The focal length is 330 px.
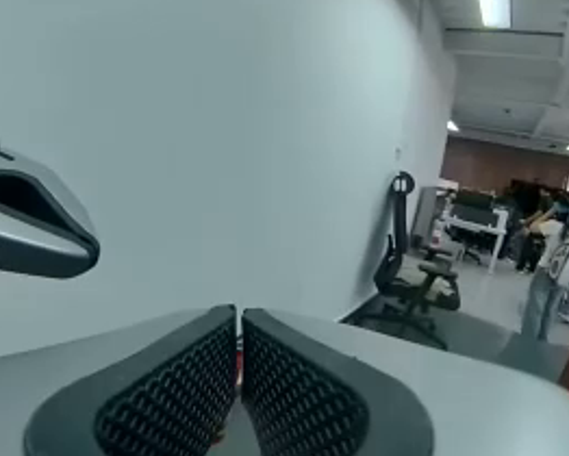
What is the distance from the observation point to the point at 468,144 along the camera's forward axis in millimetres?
5354

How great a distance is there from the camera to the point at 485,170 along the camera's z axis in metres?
5.38

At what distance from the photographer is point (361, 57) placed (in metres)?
1.44

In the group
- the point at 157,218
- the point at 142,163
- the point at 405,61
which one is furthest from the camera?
the point at 405,61

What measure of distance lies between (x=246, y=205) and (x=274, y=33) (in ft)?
1.93

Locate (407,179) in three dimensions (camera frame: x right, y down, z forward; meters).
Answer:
(0.861, -0.317, 2.253)

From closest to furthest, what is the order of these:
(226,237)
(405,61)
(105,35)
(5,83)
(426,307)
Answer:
1. (5,83)
2. (105,35)
3. (226,237)
4. (405,61)
5. (426,307)

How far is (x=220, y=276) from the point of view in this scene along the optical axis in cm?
113.4

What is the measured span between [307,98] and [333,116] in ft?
0.75

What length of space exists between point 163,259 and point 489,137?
615.2cm

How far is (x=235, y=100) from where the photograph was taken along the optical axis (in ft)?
3.00

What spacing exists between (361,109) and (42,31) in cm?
145.5

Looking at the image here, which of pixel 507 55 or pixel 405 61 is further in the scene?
pixel 507 55

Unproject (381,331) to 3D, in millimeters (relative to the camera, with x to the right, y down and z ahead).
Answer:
(694, 753, 2408)

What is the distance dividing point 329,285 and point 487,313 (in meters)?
2.26

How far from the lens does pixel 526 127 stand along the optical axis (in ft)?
15.27

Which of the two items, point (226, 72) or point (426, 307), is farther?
point (426, 307)

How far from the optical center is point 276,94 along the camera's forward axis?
1051 mm

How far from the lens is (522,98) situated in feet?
13.28

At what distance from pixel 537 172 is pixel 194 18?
6.30 meters

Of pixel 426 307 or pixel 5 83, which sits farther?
pixel 426 307

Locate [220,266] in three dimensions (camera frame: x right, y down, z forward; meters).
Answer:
(-0.213, 0.132, 1.113)

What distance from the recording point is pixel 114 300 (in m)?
0.82
